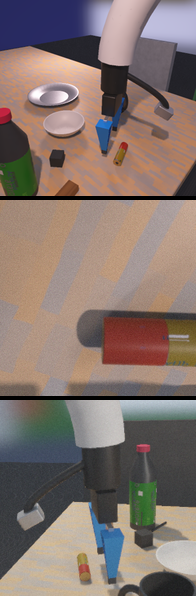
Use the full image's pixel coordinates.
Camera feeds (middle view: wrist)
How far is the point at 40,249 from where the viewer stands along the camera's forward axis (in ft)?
0.43

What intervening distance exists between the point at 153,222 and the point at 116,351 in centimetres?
5.6

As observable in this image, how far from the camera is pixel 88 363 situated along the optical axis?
6.15 inches

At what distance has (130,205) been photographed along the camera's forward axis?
122 mm

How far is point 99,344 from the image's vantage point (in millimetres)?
151

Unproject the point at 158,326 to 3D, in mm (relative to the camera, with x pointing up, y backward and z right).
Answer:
(-12, -131, 26)

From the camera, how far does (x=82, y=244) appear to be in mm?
129

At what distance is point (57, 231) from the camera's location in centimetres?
12.6

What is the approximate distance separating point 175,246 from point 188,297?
0.084 ft

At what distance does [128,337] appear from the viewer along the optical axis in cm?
12.8

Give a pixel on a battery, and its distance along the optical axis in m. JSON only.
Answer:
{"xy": [182, 342], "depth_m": 0.128}

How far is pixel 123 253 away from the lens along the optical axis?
13.1cm

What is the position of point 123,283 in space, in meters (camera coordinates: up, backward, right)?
(0.007, -0.137, 0.011)
